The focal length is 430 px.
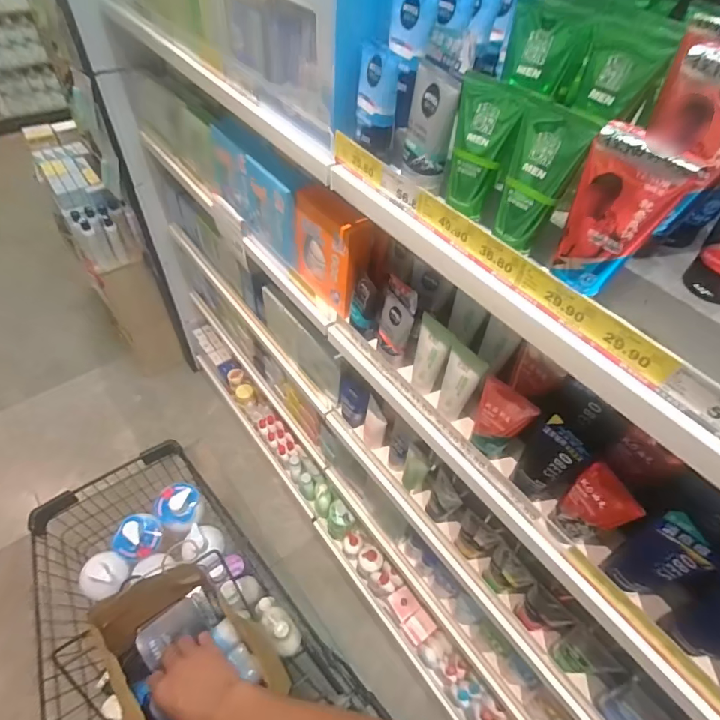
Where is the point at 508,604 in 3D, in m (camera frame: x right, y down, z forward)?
(0.269, 0.445, 0.790)

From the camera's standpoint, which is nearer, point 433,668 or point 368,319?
point 368,319

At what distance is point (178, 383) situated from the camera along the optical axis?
1963mm

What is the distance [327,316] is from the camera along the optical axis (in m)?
0.786

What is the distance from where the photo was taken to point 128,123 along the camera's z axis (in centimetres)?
124.9

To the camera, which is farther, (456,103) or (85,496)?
(85,496)

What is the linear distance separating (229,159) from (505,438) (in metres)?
0.748

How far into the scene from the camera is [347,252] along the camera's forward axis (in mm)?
680

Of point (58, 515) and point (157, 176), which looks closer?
point (58, 515)

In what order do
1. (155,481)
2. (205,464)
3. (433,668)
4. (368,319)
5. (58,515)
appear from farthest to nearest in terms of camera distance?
(205,464), (433,668), (155,481), (58,515), (368,319)

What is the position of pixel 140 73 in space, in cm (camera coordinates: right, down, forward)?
(-60.6, -79.1, 120.2)

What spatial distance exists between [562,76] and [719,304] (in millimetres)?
243

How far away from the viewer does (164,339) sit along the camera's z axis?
1905 mm

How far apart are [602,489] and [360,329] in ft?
1.345

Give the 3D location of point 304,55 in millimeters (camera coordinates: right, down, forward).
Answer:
(-67, -371, 529)

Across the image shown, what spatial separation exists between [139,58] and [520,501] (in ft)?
4.729

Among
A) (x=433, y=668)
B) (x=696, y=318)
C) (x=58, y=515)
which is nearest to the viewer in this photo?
(x=696, y=318)

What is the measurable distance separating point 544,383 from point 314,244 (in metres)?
0.437

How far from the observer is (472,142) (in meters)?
0.409

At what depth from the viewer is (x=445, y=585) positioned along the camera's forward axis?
1002 mm

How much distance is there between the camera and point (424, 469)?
0.805 m

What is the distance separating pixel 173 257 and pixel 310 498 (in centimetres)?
100.5

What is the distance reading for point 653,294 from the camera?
380 mm
